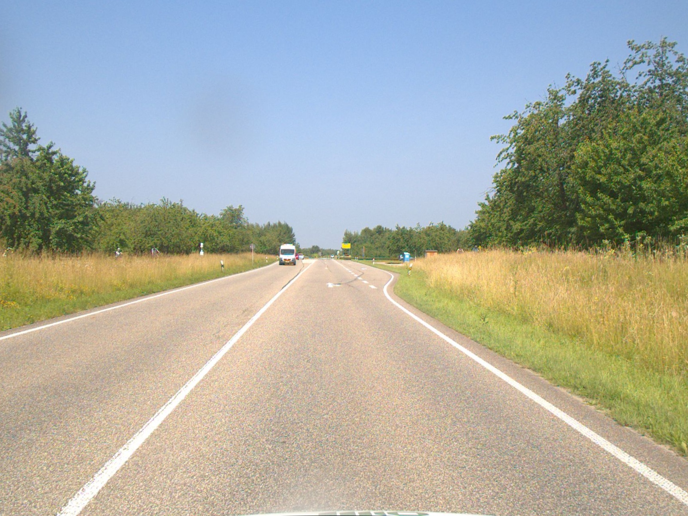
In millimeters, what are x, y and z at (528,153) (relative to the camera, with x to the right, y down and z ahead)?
(10861, -5844, 40927)

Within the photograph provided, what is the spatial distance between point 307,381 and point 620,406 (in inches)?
138

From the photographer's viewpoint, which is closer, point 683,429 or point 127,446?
point 127,446

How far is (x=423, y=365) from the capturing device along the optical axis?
9894 mm

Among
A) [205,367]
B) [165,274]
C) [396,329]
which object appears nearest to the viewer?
[205,367]

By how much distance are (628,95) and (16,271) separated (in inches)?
1273

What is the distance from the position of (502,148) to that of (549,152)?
11.3ft

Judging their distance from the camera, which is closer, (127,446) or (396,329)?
(127,446)

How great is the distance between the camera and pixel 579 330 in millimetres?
13520

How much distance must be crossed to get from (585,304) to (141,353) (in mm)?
9090

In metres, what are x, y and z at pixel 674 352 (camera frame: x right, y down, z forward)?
(4.70, 1.28, 9.95)

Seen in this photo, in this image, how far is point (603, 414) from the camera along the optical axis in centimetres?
689

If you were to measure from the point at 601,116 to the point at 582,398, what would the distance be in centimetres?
3557

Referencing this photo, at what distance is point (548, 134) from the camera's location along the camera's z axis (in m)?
42.2

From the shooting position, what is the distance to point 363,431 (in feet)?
19.7

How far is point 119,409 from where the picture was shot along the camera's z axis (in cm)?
681

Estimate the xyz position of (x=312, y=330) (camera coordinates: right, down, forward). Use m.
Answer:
(-0.65, 1.40, 14.17)

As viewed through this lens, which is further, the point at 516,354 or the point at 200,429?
the point at 516,354

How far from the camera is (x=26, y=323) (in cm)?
1405

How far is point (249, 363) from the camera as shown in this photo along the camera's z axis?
963cm

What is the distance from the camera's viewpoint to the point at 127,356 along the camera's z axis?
33.6 feet

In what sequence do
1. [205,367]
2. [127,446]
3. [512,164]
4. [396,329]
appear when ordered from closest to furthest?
[127,446], [205,367], [396,329], [512,164]

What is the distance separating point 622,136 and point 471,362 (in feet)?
84.8
